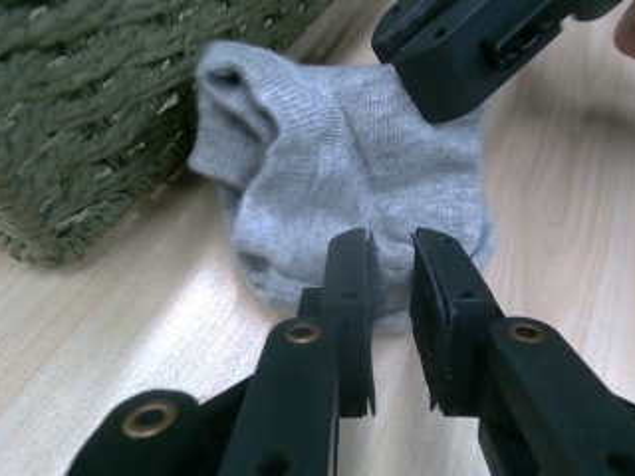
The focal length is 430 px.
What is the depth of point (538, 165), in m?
0.18
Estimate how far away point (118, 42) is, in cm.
9.5
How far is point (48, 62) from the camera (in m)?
0.08
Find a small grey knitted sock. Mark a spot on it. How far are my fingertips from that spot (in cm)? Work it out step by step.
Where the fingertips would meet: at (389, 263), depth ≈ 11.2 cm
Small grey knitted sock: at (326, 157), depth ≈ 10.5 cm
Ahead = object depth - fingertip depth = 10.5 - 11.2 = -0.7 cm
Right of the fingertips ≈ -1.6 cm
Down from the fingertips ≈ -2.6 cm
Distance = √(ahead² + right² + down²) = √((-0.7)² + (-1.6)² + (-2.6)²) = 3.1 cm
